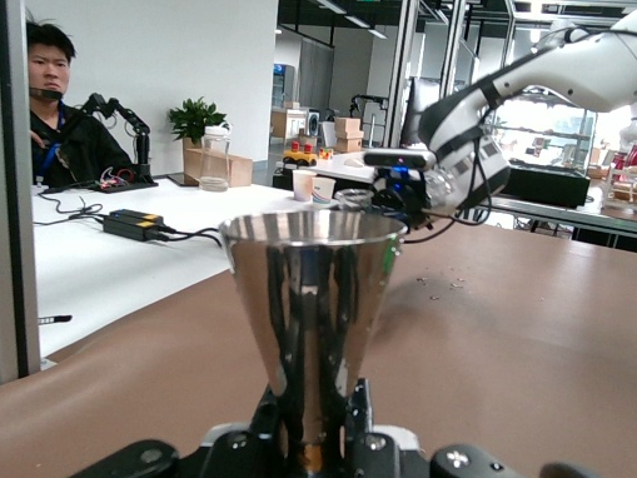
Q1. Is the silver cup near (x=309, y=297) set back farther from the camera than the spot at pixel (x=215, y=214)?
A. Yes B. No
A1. B

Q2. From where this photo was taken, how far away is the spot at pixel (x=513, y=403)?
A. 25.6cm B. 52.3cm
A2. B

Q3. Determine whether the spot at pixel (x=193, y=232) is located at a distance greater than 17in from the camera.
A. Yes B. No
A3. A

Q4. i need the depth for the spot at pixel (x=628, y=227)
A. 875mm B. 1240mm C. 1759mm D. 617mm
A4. C

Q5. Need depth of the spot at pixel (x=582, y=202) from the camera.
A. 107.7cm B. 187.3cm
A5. B

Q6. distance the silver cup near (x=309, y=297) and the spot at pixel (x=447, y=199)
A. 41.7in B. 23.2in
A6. B

